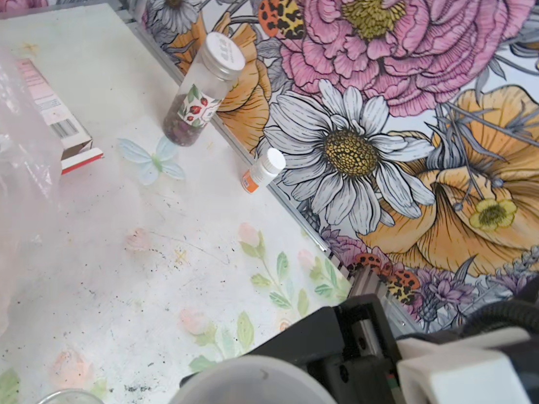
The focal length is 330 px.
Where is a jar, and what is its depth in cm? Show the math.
Pixel: (218, 64)
Edge pixels: (175, 143), (231, 40)
Size in pixels = √((231 − 175)² + (143 − 40)²) = 117 px
True size ≈ 17.5 cm
Depth = focal length × true size / size in pixels = 330 × 17.5 / 117 = 49.4 cm
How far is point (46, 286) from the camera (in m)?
0.379
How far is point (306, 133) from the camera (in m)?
0.650
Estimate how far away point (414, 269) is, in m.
0.688
